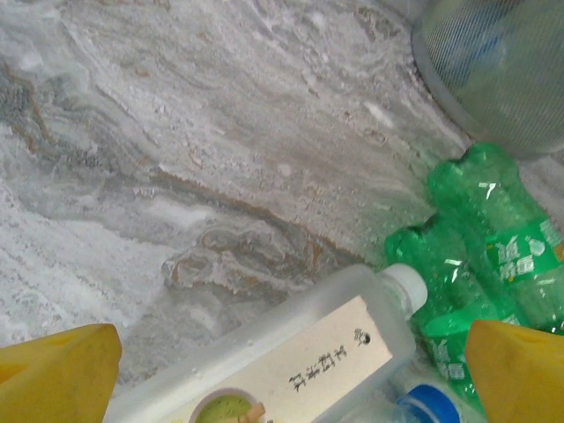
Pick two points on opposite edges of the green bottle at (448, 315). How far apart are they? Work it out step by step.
Real span ≈ 5.1 cm
Edges: (417, 332), (487, 295)
Span in pixels = √((487 − 417)² + (332 − 295)²) = 79 px
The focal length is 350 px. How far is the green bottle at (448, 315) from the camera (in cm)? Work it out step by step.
Depth = focal length × real span ÷ span in pixels = 350 × 5.1 ÷ 79 = 22.6 cm
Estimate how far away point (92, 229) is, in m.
0.19
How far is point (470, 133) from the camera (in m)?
0.34
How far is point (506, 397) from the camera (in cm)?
7.7
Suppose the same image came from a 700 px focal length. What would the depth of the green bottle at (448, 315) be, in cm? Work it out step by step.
Depth = focal length × real span ÷ span in pixels = 700 × 5.1 ÷ 79 = 45.2 cm
